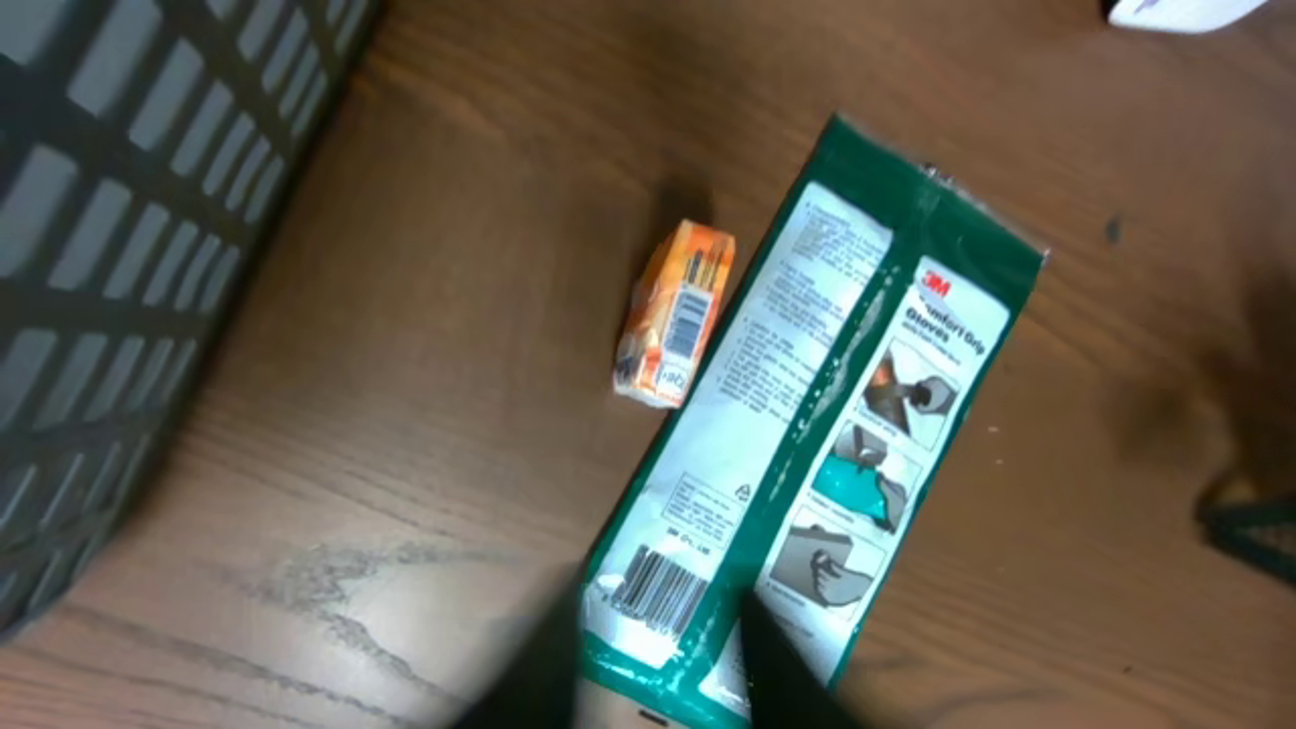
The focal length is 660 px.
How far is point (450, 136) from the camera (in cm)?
30.5
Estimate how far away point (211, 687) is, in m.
0.278
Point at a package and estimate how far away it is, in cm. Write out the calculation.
Pixel: (685, 274)
Opposite edges: (643, 400), (702, 225)
Size in the image = √((702 - 643)² + (400 - 225)²) = 185 px
Real size ≈ 7.6 cm
Distance = focal length × real size / size in the image = 660 × 7.6 / 185 = 27.1 cm
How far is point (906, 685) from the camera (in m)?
0.344
